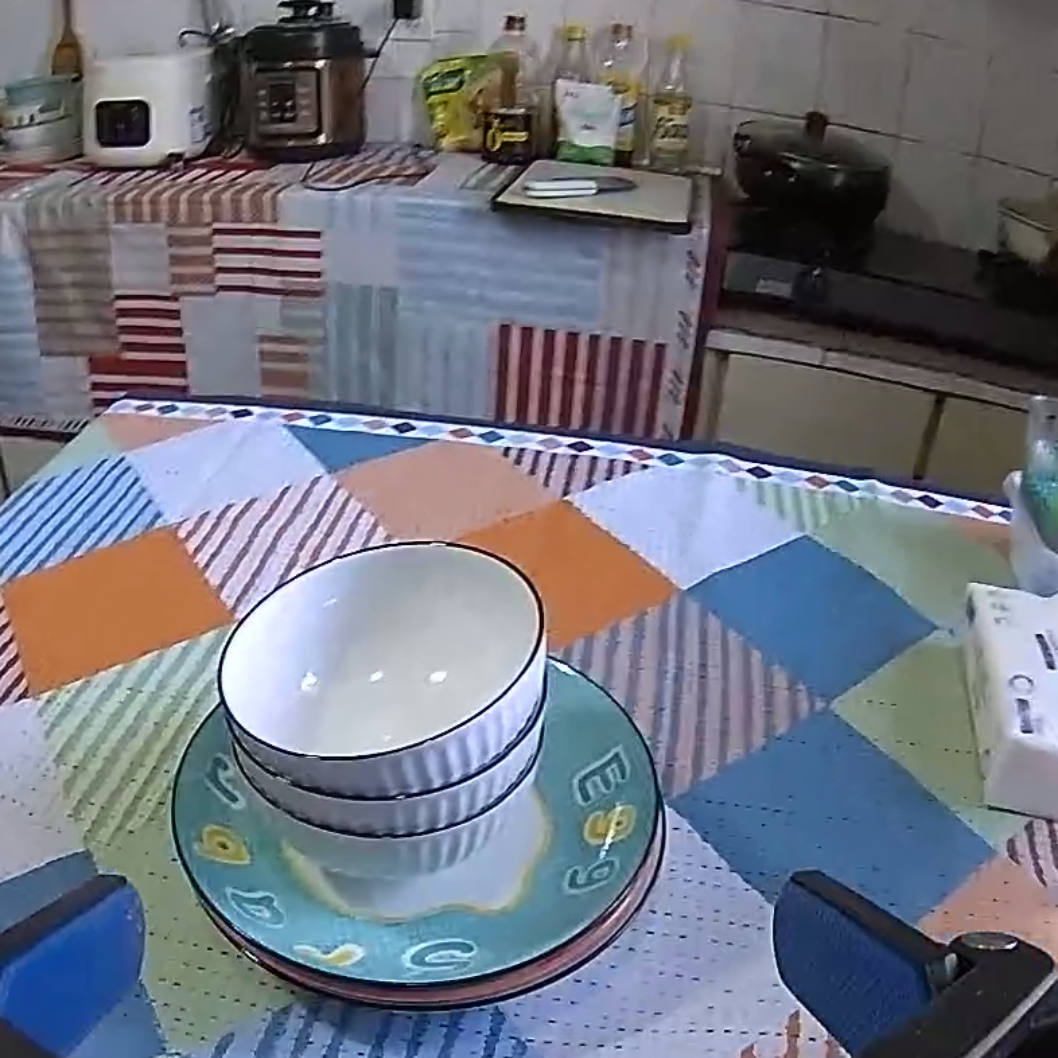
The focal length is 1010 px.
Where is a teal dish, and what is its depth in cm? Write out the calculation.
Pixel: (474, 899)
Endpoints: (185, 868), (658, 801)
Span in the image = √((658 − 185)² + (868 − 801)²) = 478 px
Actual span ≈ 18.8 cm
Distance = focal length × actual span / span in the image = 1010 × 18.8 / 478 = 39.7 cm
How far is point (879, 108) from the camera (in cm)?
141.7
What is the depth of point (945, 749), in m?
0.483
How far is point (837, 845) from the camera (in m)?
0.434
